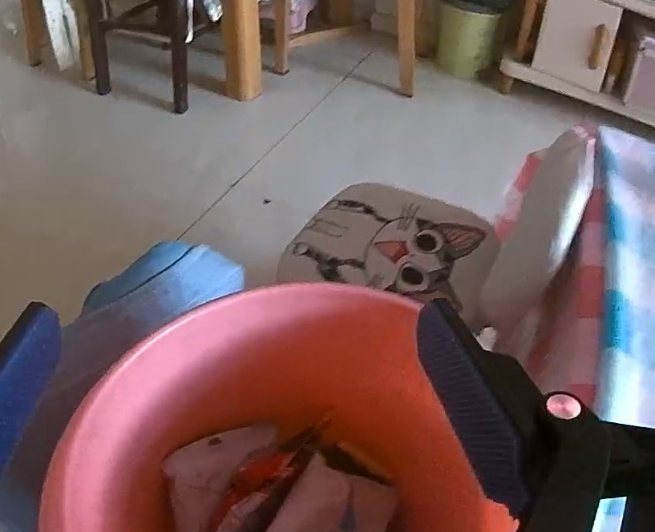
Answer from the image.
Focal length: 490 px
| depth reading for the blue stool @ (x=159, y=285) | 12.2 inches |
| sensor-to-cat-print stool @ (x=391, y=242) distance | 24.9 inches |
| more remote of the point at (x=58, y=374) and the point at (x=66, y=165) | the point at (x=66, y=165) |
| estimated 3D distance, the pink bin @ (x=112, y=485) to the cat-print stool @ (x=391, y=242) | 18.7 inches |
| real distance the point at (x=414, y=118) to the blue stool @ (x=159, y=285) | 46.4 inches |
| depth at the point at (x=61, y=303) | 33.1 inches |
| the pink bin @ (x=112, y=485) camera distance | 8.7 inches |
| the point at (x=124, y=134) camera depth | 48.0 inches |
